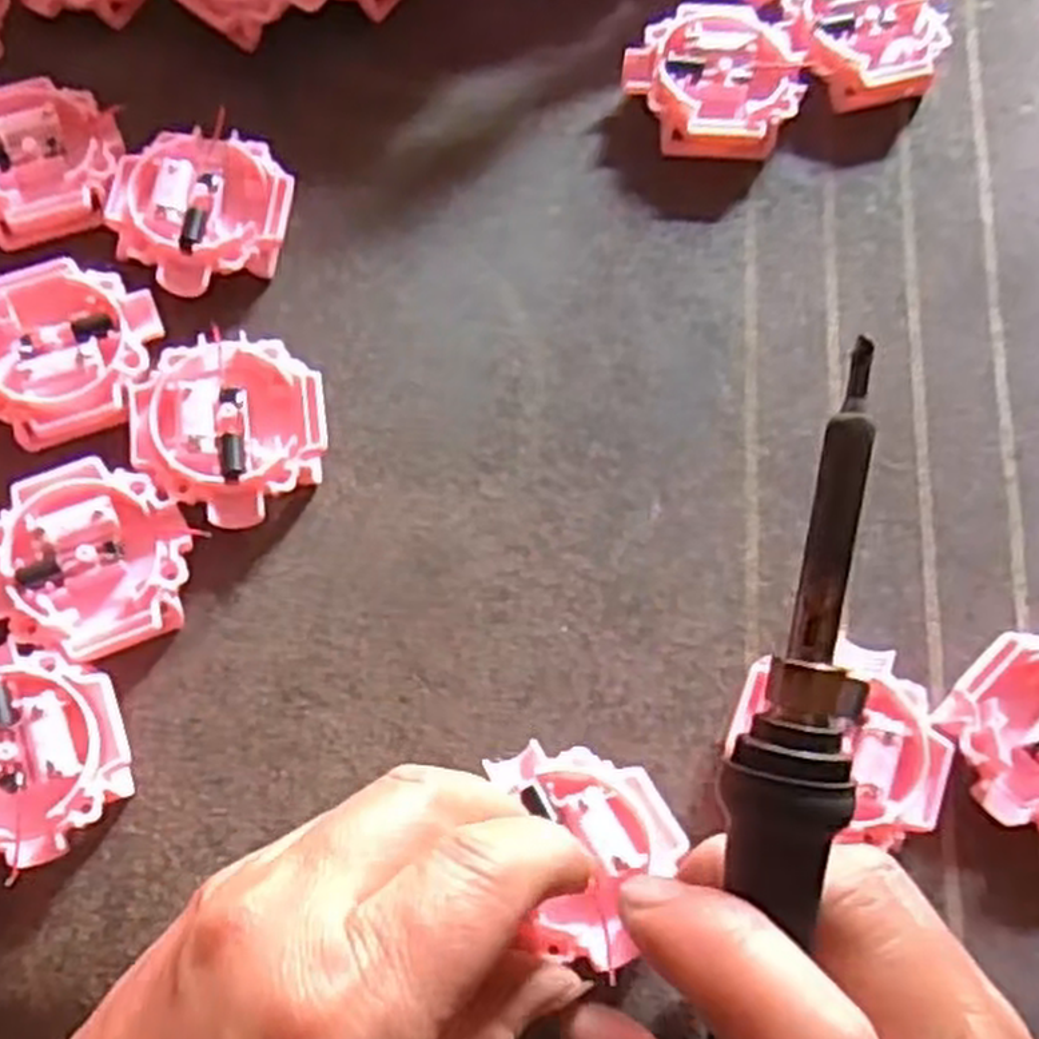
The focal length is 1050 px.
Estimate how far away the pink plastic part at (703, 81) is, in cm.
33.6
